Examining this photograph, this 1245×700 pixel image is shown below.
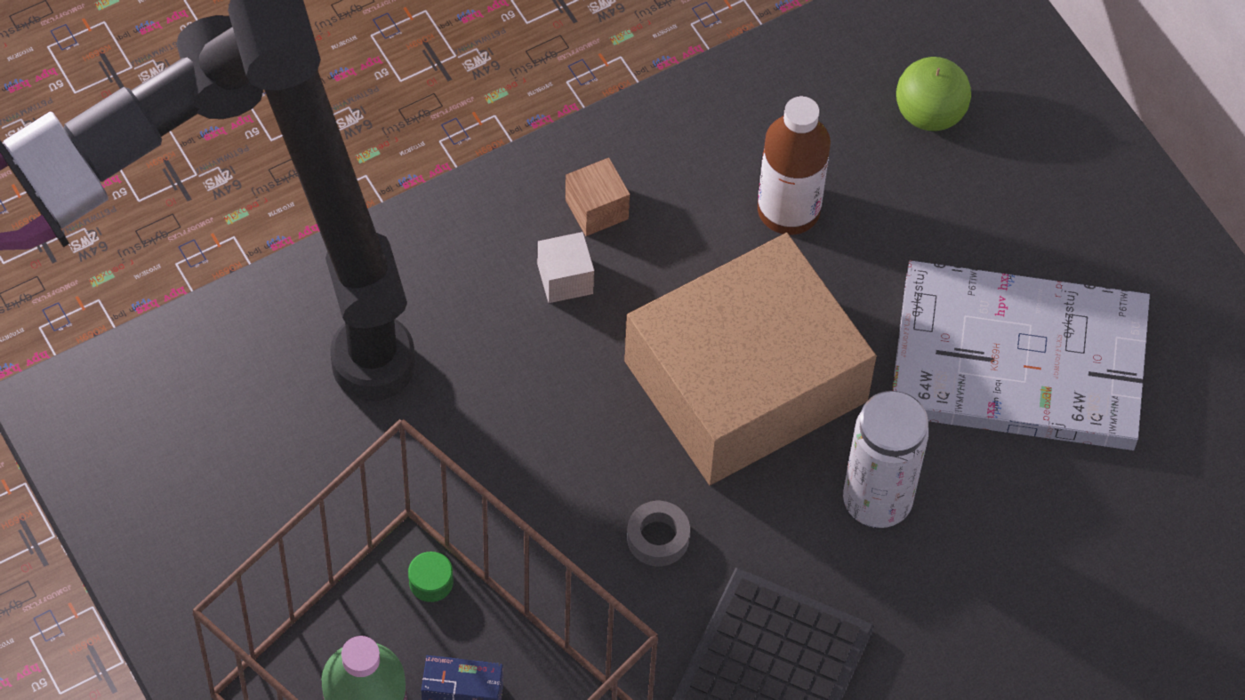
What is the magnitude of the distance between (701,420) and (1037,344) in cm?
33.4

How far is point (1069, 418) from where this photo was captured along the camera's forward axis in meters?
2.913

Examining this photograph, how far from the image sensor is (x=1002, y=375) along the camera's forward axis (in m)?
2.933

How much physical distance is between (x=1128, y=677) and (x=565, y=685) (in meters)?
0.484

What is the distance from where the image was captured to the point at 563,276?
2947 millimetres

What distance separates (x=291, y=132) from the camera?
8.365 feet

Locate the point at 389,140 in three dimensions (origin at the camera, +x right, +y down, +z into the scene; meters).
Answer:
(-0.296, -0.266, 4.174)

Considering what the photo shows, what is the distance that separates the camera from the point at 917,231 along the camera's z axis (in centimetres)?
302.9

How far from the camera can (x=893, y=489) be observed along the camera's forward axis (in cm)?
281.0

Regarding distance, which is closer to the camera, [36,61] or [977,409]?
[977,409]

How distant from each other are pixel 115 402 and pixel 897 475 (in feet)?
2.300

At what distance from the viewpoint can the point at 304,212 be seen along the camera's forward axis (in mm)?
4119

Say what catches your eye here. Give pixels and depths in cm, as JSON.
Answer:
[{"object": "book", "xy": [1023, 354], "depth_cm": 294.3}, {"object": "box", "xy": [461, 680], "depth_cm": 275.1}]

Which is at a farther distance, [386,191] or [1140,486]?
[386,191]

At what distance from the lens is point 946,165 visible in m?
3.064

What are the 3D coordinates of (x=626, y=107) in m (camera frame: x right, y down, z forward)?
(0.004, -0.229, 3.087)

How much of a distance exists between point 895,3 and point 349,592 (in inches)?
31.56
